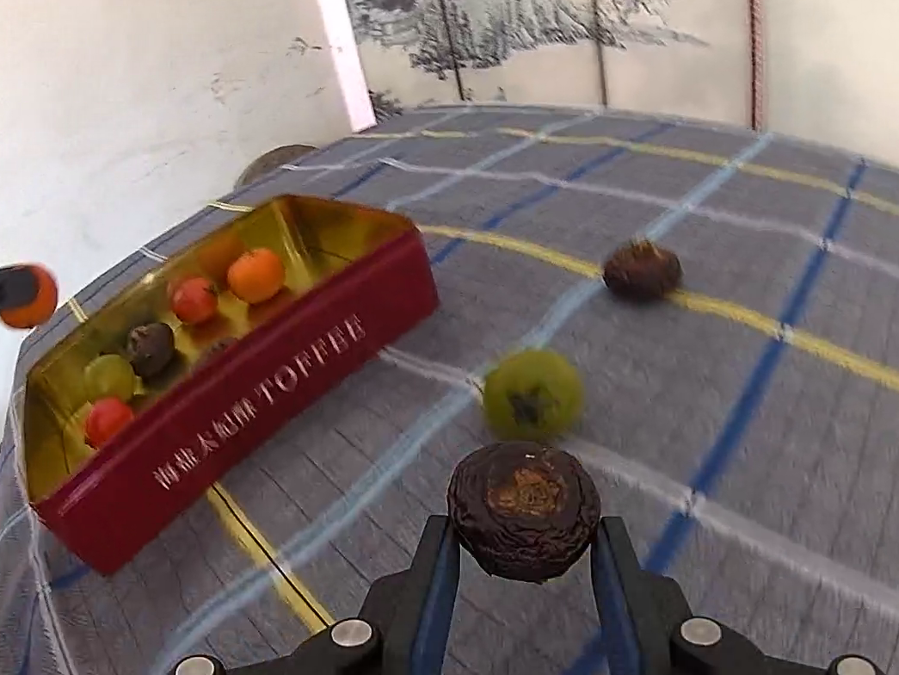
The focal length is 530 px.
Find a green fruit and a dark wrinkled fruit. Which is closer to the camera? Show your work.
Green fruit: at (532, 393), depth ≈ 18.5 cm
Dark wrinkled fruit: at (524, 507), depth ≈ 11.5 cm
Depths: 11.5 < 18.5
Closer to the camera: dark wrinkled fruit
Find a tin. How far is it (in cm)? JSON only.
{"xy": [253, 408], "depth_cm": 21.5}
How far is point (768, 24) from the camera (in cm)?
60.7
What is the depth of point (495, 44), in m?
1.183
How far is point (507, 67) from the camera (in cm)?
121.8
